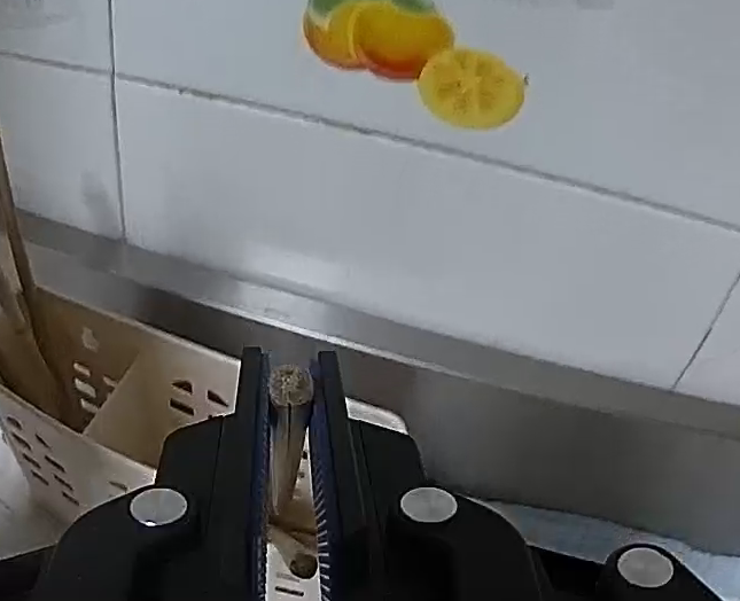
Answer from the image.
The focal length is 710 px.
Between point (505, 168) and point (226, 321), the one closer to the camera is point (505, 168).
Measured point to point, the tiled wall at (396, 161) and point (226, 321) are 13.2 cm apart.
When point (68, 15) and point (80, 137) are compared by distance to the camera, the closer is point (68, 15).
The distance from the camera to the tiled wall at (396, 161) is 32.3 cm.
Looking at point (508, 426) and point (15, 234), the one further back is point (508, 426).
